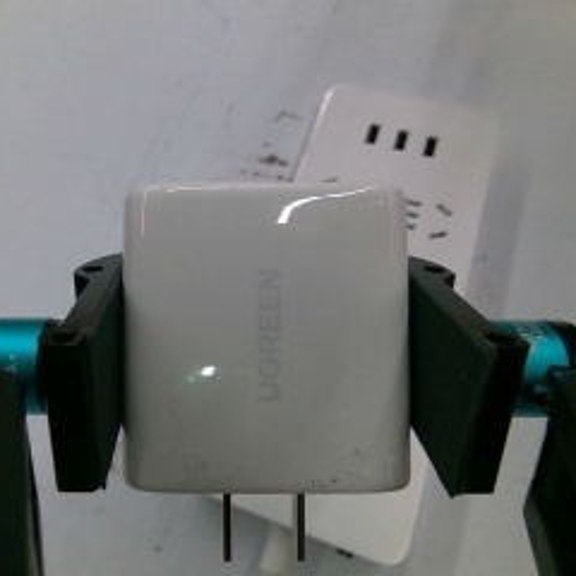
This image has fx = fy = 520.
The slotted white power strip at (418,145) doesn't move. Which way, right or left, does the white plug-in charger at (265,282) need to travel in the image to reach it?
right

Quick check: is the white plug-in charger too wide for fingers that open to 20 millimeters? (Y/N)
Y

compared to the white plug-in charger, is the slotted white power strip farther from or closer to the camera?
farther

Moving the white plug-in charger toward the slotted white power strip: up or down, as seen in the picture?
up

